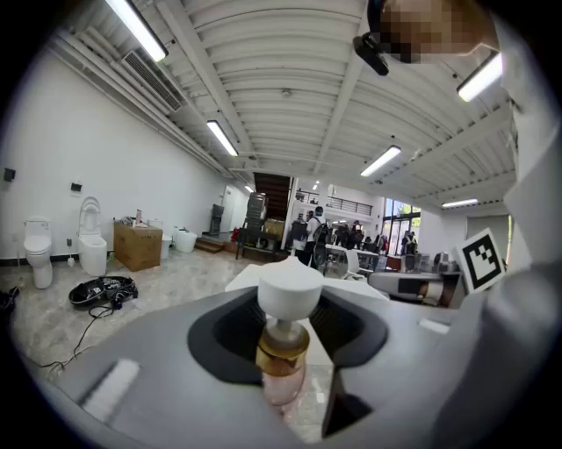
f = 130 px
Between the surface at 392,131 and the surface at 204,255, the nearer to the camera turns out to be the surface at 392,131.
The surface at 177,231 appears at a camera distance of 2.58 m.
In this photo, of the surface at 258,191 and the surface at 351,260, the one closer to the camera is the surface at 351,260.
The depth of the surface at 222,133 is 1.85 m.
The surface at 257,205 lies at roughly 3.76 m from the camera.
